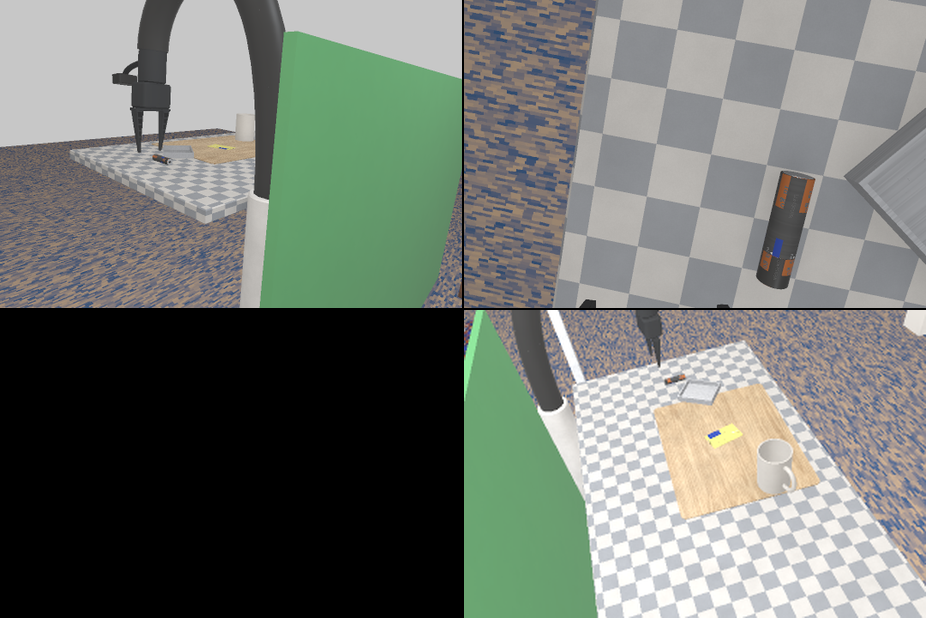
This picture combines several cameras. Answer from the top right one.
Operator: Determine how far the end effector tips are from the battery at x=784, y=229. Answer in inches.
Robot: 3.2 in.
